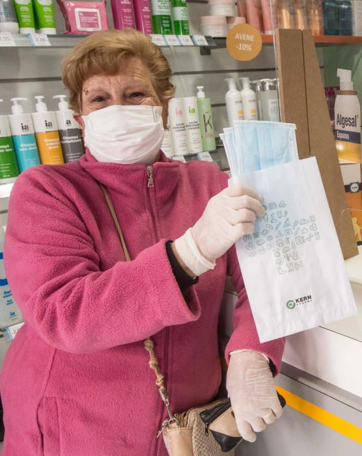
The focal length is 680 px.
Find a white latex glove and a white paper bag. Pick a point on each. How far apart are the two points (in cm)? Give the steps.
White latex glove: pixel (252, 393), depth: about 117.4 cm
White paper bag: pixel (293, 253), depth: about 107.6 cm
Difference across the image: about 25.2 cm
Depth difference = 117.4 - 107.6 = 9.8 cm
Distance = sqrt(difference across the image^2 + depth difference^2) = sqrt(25.2^2 + 9.8^2) = 27.0 cm
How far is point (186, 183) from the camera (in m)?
1.39
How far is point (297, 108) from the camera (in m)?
1.41
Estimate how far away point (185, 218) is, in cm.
132.2
